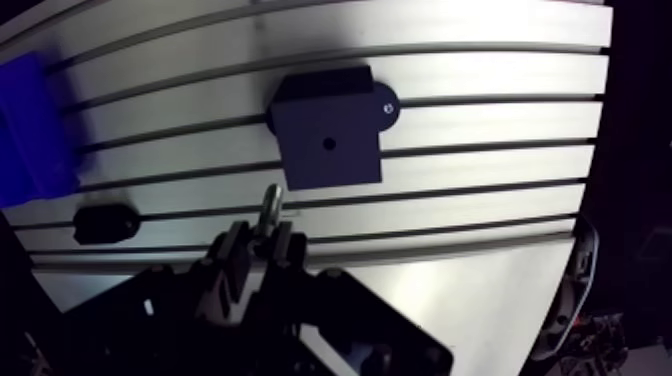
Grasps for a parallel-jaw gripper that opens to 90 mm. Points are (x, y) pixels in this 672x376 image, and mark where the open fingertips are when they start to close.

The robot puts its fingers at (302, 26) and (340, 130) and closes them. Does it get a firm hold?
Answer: No

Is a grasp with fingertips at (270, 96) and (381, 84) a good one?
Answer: Yes

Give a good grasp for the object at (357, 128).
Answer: [[270, 96], [384, 105]]

